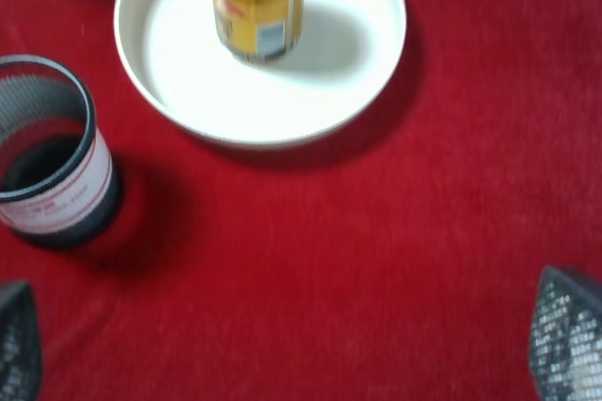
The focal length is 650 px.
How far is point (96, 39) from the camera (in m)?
0.495
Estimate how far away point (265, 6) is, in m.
0.423
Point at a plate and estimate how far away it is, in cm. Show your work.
Pixel: (288, 101)
Opposite edges: (114, 23), (405, 23)
Apparent size = 405 - 114 = 291 px
Real size ≈ 20.8 cm
Depth = focal length · real size / apparent size = 650 · 20.8 / 291 = 46.5 cm
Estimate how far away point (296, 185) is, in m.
0.446
